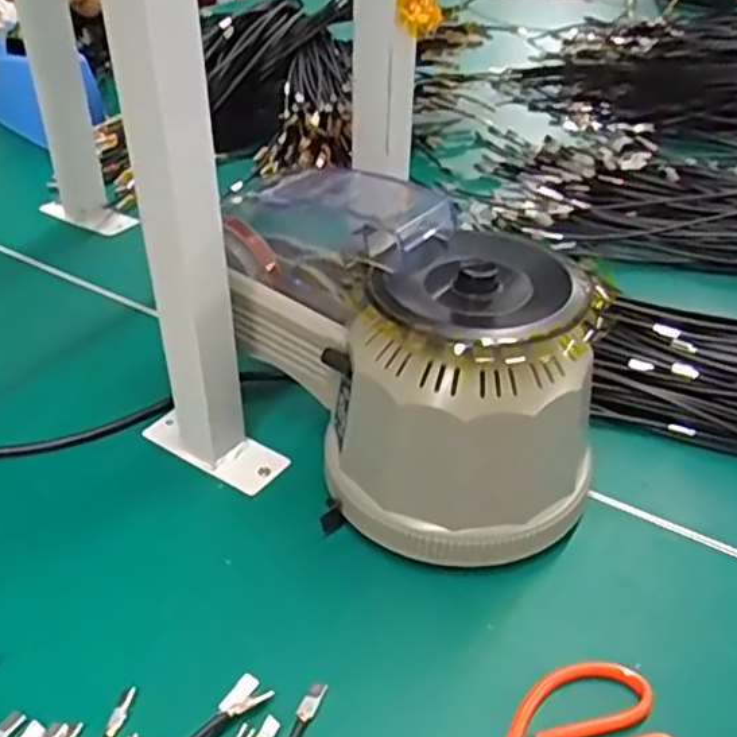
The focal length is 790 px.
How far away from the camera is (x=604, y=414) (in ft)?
1.810

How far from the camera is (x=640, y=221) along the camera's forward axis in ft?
2.539

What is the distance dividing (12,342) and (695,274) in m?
0.591

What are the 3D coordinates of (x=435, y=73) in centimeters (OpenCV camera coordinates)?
(8.0, -34.7, 96.4)

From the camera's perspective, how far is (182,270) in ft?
1.403

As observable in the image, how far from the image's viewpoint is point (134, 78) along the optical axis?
1.213 feet

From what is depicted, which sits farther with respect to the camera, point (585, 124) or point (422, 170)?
point (585, 124)

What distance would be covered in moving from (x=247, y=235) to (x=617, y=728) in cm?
36.3

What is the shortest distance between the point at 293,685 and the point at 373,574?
8.0 centimetres

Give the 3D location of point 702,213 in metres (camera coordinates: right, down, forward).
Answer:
(0.323, -0.149, 0.771)

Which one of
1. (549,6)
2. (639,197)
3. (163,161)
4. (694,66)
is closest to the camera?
(163,161)

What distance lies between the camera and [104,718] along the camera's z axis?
371 mm

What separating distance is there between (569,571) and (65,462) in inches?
12.71

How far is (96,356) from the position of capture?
62.4cm

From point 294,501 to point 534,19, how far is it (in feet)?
4.244

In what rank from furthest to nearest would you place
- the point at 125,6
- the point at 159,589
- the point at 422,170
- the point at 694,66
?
the point at 694,66 → the point at 422,170 → the point at 159,589 → the point at 125,6

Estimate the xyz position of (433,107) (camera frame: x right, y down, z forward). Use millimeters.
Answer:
(80, -317, 991)

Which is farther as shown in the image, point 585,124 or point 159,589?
point 585,124

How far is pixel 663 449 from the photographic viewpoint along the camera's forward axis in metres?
0.531

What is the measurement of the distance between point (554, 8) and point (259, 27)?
73.4cm

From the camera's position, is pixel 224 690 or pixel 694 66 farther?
pixel 694 66

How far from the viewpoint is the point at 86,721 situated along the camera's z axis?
37.0cm

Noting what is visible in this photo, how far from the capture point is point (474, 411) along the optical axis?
39.0 cm
